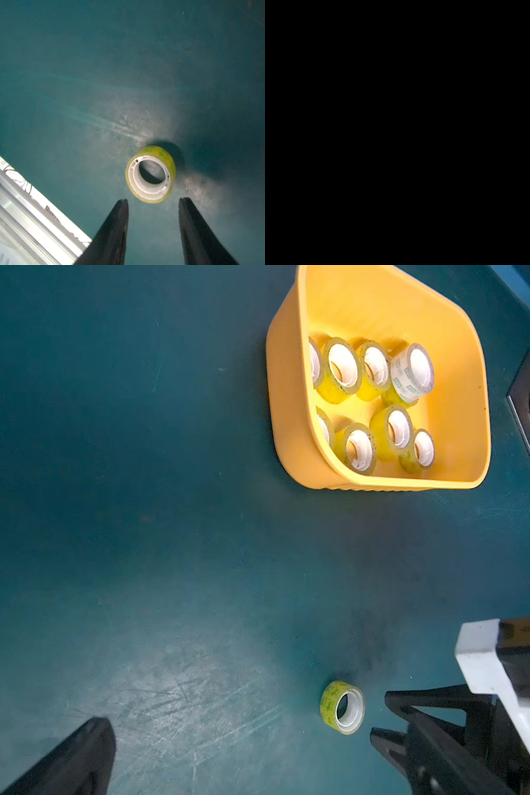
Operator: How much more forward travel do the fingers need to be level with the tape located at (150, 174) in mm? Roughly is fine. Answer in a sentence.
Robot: Along the tool axis, the tape located at (150, 174) sits beyond the tool tip by 42 mm.
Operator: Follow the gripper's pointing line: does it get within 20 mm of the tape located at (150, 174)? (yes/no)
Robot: Yes.
